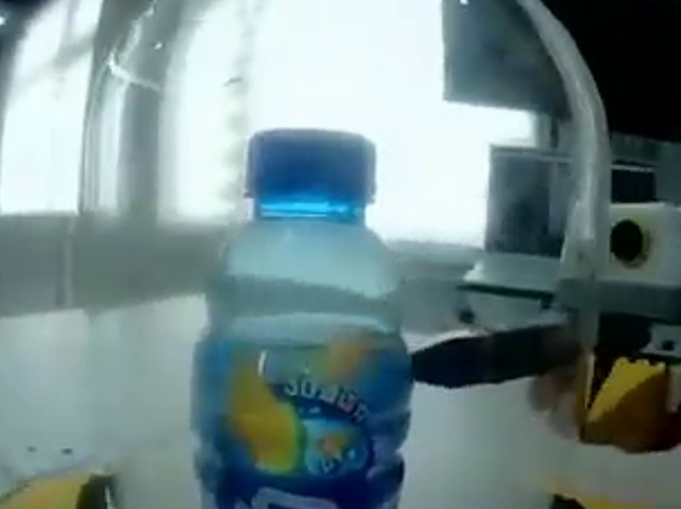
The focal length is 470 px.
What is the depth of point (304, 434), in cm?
11.7
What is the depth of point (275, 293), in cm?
11.9
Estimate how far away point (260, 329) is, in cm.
11.9
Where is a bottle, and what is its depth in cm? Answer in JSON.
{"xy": [304, 360], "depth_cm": 11.7}
